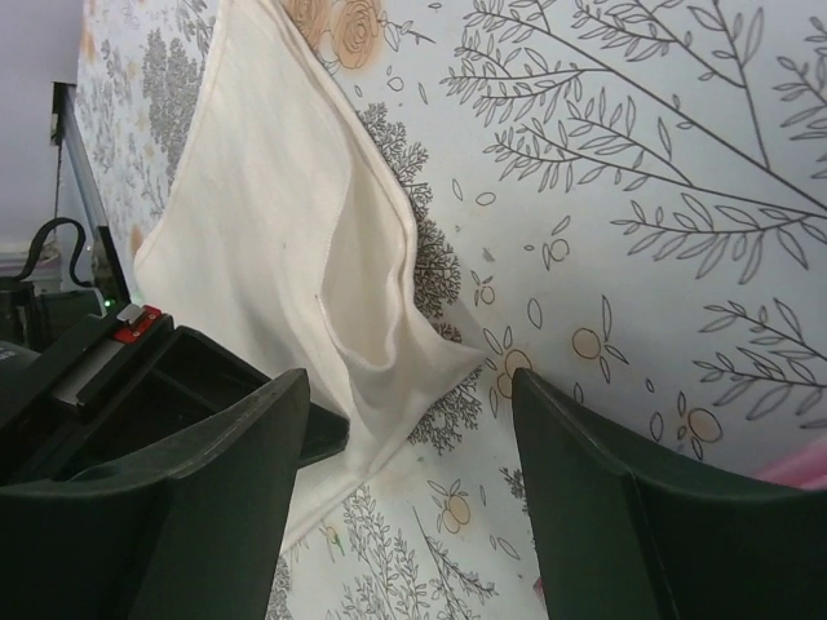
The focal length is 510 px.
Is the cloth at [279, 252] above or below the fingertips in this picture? Above.
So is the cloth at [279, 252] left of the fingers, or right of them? Left.
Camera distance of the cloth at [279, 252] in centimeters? 24.6 cm.
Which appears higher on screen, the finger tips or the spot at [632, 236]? The spot at [632, 236].
